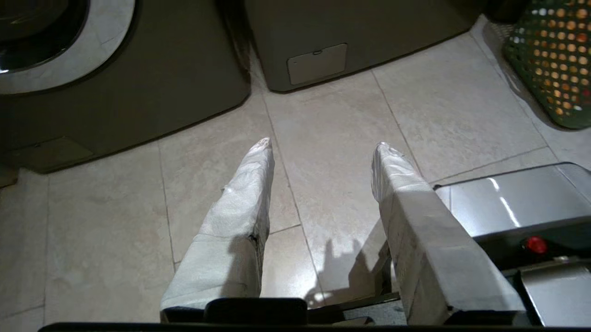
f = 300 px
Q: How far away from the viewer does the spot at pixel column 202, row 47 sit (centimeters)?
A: Around 66.7 centimeters.
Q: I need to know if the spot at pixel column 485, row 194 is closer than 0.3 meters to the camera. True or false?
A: False.
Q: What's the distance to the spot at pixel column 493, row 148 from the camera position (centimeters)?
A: Around 78.3 centimeters.
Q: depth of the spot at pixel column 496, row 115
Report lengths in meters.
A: Around 0.816 meters.
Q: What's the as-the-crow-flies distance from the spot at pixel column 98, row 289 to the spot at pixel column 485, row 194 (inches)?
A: Around 36.0 inches.
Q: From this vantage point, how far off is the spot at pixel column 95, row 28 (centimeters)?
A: Around 52.7 centimeters.
